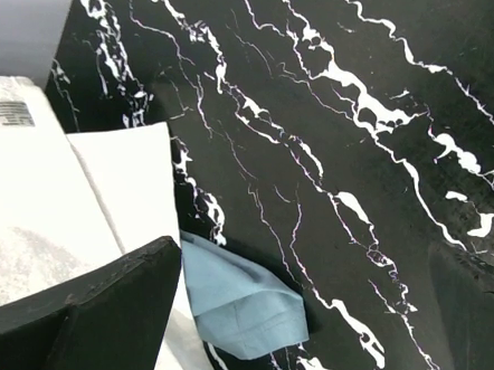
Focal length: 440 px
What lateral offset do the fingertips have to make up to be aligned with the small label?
Left: 9.3 inches.
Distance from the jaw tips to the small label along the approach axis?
7.2 inches.
